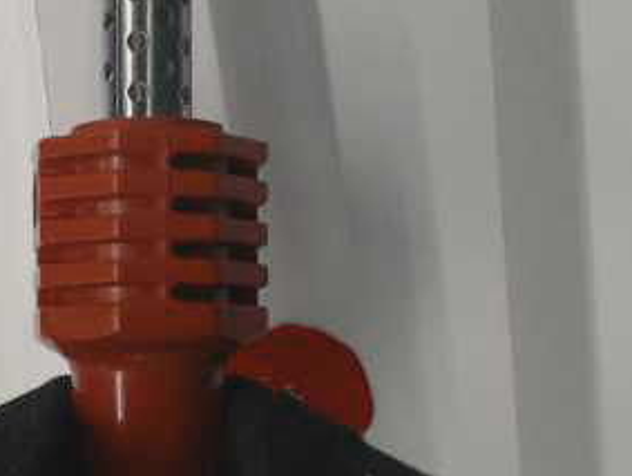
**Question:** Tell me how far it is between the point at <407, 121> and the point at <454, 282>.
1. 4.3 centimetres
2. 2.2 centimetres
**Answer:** 2.

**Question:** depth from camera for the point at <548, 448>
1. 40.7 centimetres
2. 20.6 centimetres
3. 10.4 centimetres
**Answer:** 2.

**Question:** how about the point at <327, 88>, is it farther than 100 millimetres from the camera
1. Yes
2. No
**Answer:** 1.

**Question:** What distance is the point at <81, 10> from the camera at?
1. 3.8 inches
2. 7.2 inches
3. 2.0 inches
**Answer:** 2.

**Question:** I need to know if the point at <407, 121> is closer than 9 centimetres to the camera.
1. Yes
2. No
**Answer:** 2.

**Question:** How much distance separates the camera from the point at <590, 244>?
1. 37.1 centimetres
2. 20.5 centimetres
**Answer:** 2.

